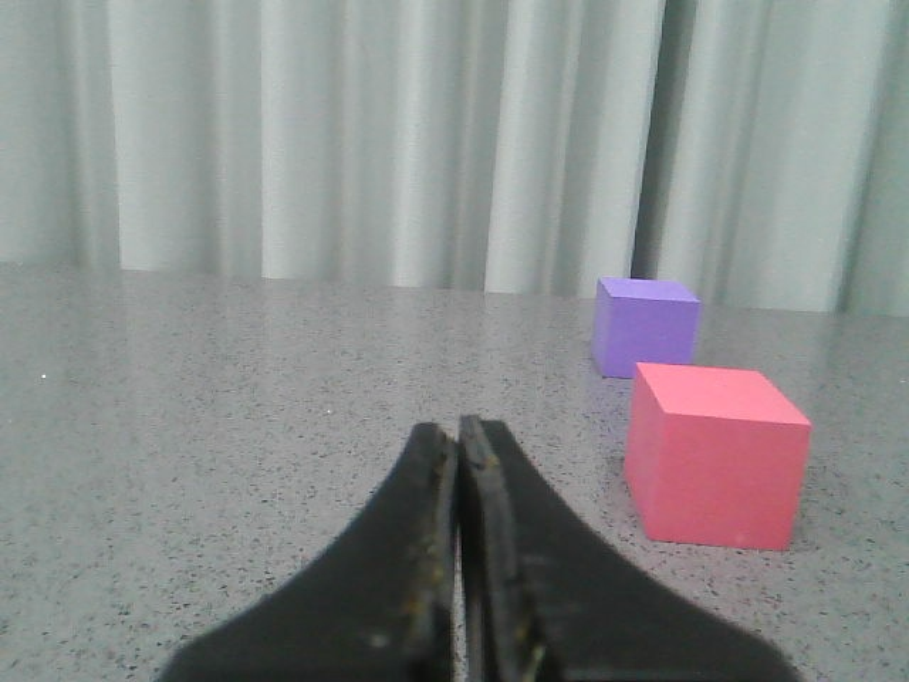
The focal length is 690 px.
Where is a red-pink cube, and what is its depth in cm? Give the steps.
Pixel: (717, 441)
Edges: (626, 448), (804, 464)
Apparent size = √((804 - 626)² + (464 - 448)²) = 179 px
True size ≈ 8.0 cm
Depth = focal length · true size / apparent size = 690 · 8.0 / 179 = 30.8 cm
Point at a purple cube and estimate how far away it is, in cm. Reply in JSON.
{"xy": [645, 323], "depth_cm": 47.9}
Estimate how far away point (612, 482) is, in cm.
34.8
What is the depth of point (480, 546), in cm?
9.3
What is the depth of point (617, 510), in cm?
32.4
